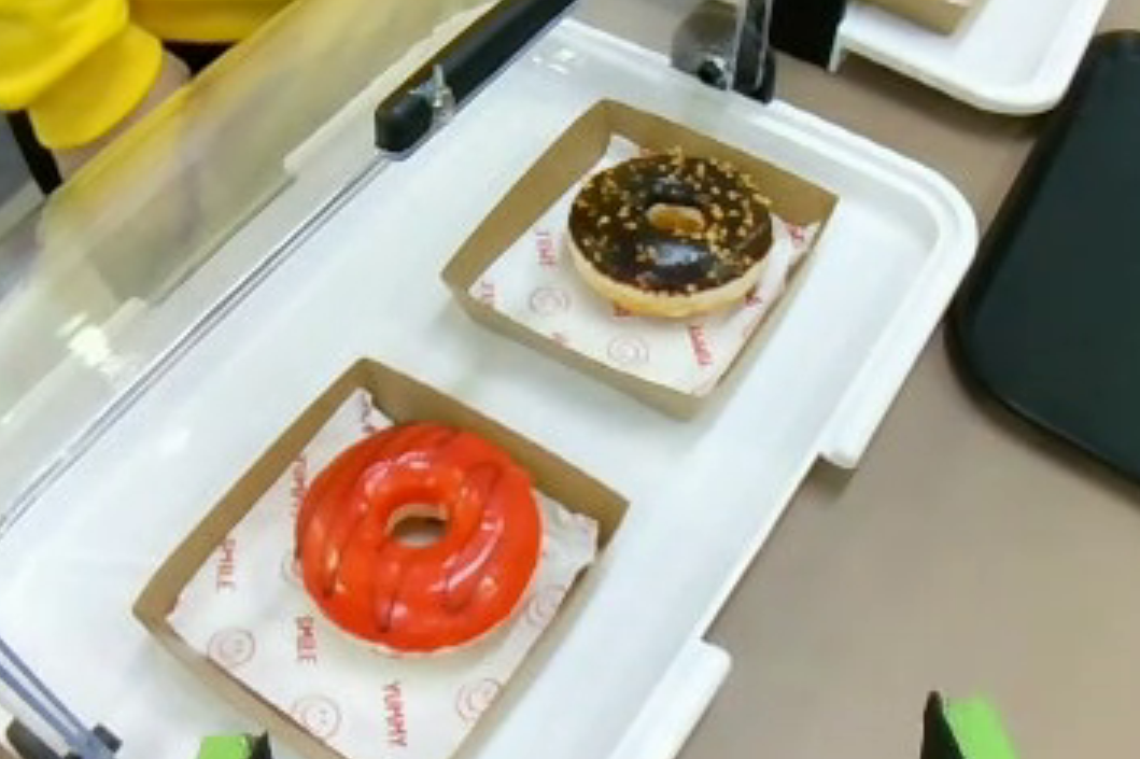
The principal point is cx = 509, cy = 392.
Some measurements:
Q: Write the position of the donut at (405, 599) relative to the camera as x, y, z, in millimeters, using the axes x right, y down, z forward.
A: -37, 72, 405
